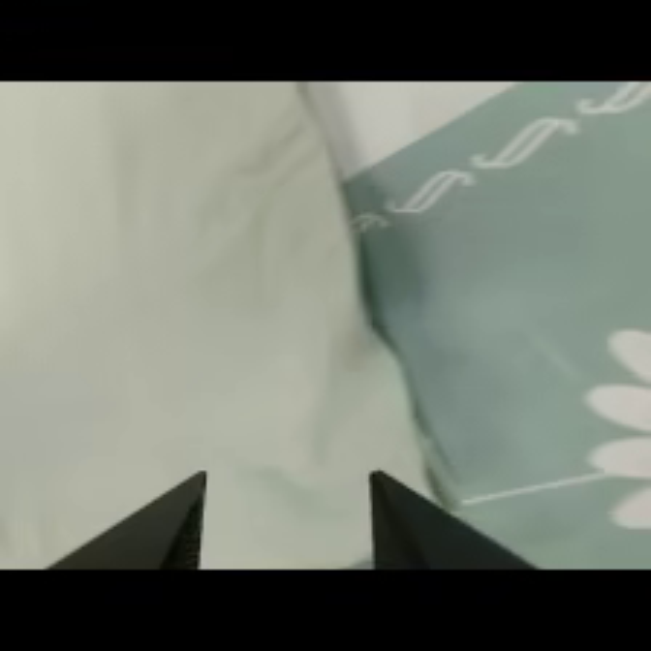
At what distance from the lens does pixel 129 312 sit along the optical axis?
35.9 cm

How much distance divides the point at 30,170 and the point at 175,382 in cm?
15.0

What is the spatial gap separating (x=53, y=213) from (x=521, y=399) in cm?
27.0

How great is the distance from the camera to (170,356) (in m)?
0.349

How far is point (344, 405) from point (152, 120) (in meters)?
0.164

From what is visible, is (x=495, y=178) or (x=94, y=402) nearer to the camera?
(x=495, y=178)

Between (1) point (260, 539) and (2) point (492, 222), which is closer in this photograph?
(2) point (492, 222)

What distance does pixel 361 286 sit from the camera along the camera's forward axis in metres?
0.276

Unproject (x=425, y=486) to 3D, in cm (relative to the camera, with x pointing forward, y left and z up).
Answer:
(28.2, -6.1, -5.3)

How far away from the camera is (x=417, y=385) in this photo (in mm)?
273

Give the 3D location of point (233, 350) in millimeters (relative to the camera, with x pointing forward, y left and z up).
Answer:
(323, 24, 6)

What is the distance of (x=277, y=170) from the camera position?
0.938 feet

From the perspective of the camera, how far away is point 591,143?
216 mm

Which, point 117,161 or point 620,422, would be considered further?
point 117,161

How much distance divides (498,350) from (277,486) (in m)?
0.132

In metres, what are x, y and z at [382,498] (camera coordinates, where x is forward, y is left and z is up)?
(0.178, -0.027, -0.037)

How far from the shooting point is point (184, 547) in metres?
0.163

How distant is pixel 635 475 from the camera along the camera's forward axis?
0.771 feet

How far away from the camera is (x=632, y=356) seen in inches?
8.87

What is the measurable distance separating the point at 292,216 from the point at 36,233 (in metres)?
0.178

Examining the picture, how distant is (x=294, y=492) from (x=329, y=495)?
0.065 ft
